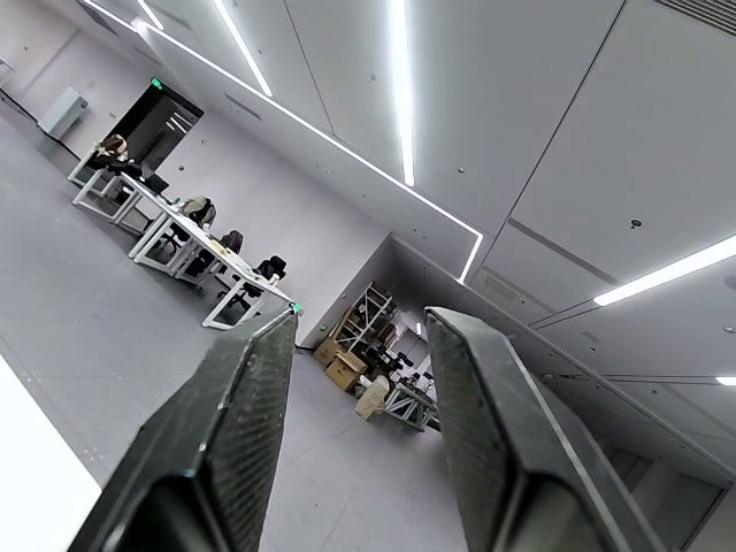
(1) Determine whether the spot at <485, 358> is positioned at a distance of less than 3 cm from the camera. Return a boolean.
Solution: False
